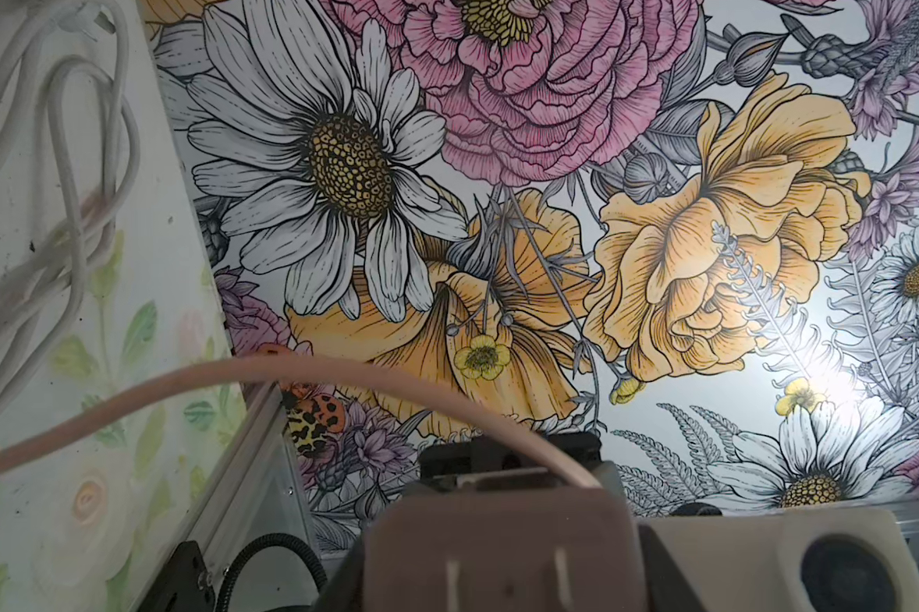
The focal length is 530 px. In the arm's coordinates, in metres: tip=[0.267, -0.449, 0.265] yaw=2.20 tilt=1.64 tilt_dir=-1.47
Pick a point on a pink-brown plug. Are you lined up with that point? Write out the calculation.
Pink-brown plug: pixel (507, 606)
Going straight down, the gripper lands: left of the picture
Offset right in the picture ~ 0.007 m
Offset up in the picture ~ -0.021 m
Picture right, in the arm's axes = (cos(yaw), sin(yaw)) = (cos(2.20), sin(2.20)) = (-0.589, 0.808)
Picture up, in the arm's axes = (-sin(yaw), cos(yaw)) = (-0.808, -0.589)
Move = offset right * picture right + offset up * picture up = 0.007 * (-0.589, 0.808) + (-0.021) * (-0.808, -0.589) = (0.013, 0.018) m
Target = tip + move = (0.267, -0.449) + (0.013, 0.018) = (0.280, -0.431) m
Length of the move = sqrt(0.013**2 + 0.018**2) = 0.022 m
Lined up (within 0.02 m)? 0.022 >= 0.02, so no
